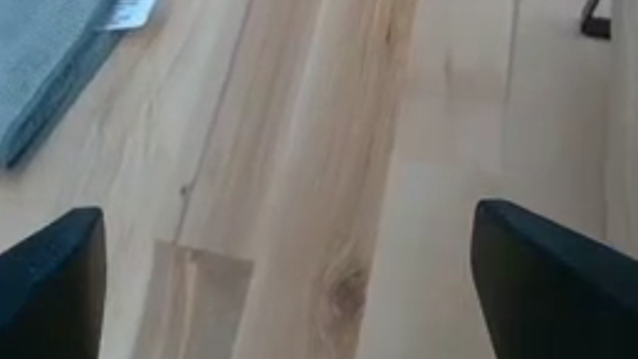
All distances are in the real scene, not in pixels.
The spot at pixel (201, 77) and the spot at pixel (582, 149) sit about 17 cm from each other.
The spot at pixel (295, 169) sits 34 cm from the camera.
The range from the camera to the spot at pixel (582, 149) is 35 cm.
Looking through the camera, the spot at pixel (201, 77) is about 36 cm away.
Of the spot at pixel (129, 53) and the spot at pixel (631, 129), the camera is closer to the spot at pixel (631, 129).
